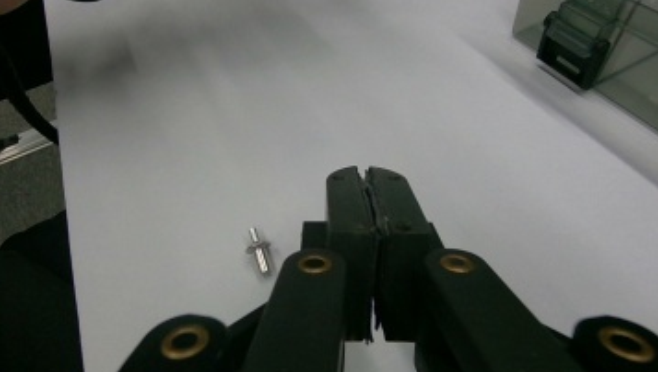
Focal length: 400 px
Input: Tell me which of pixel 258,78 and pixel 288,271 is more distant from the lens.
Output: pixel 258,78
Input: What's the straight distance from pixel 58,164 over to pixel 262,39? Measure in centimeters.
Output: ~113.6 cm
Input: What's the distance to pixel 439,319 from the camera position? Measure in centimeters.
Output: ~6.4 cm
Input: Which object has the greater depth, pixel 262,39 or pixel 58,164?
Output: pixel 58,164
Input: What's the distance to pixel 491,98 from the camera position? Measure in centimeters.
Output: ~17.7 cm
